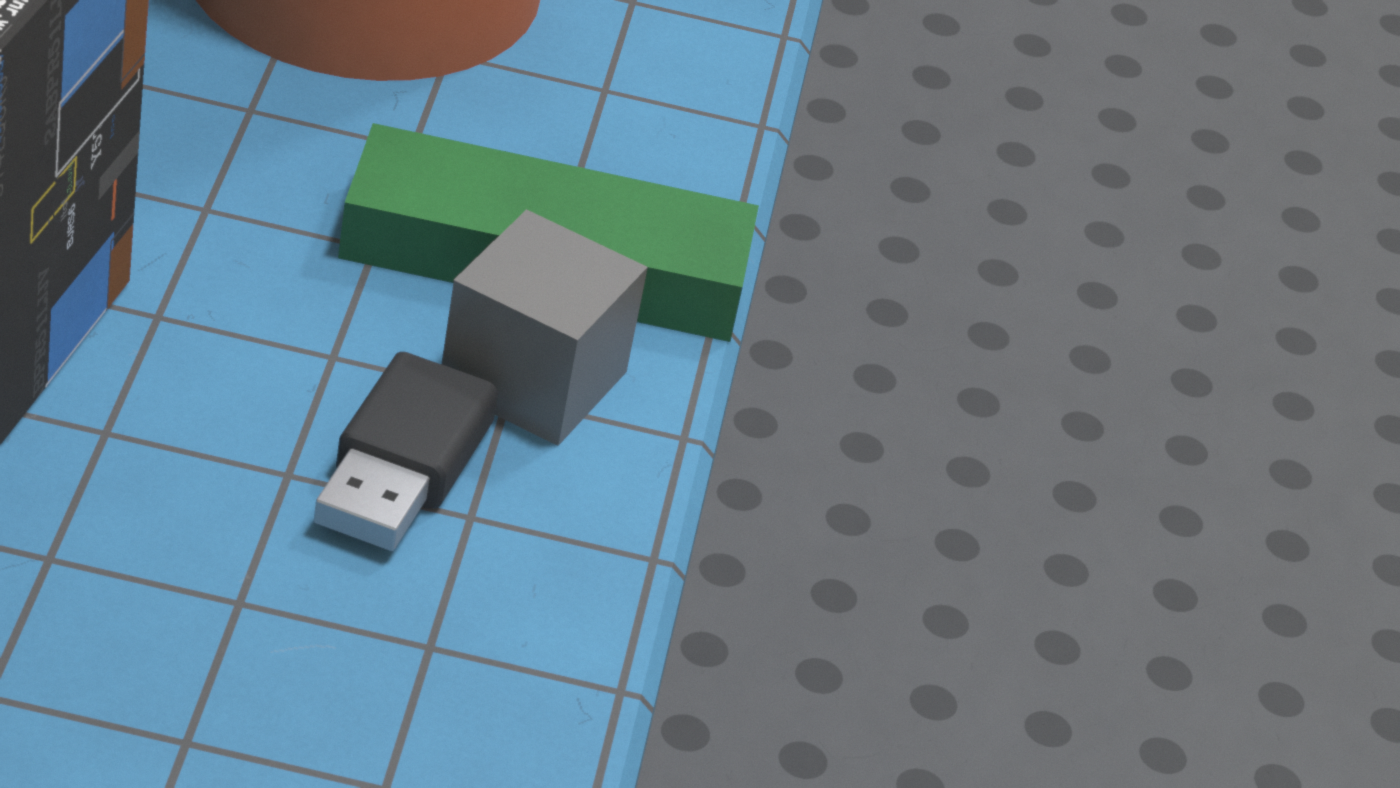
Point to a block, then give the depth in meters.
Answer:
[545,323], 0.478 meters

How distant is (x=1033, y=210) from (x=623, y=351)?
57.52 inches

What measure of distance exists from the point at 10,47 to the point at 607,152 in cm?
13.9

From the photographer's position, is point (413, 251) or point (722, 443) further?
point (722, 443)

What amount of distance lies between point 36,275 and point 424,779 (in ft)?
0.289

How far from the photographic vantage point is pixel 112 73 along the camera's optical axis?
18.23 inches

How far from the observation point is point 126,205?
0.487 metres

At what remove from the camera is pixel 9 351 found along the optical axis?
46.1 centimetres

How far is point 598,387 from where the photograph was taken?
495mm

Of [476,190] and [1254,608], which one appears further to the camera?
[1254,608]

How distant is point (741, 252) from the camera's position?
512mm

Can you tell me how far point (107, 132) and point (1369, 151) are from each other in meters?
1.646

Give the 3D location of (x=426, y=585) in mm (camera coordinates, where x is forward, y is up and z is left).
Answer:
(465, -26, 37)

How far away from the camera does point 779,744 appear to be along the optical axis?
63.05 inches

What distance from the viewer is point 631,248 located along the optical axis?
0.509 meters

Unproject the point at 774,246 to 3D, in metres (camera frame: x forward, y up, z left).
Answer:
(1.880, 0.081, -0.041)

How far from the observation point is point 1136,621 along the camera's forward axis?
5.588ft

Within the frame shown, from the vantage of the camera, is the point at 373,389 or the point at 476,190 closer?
the point at 373,389
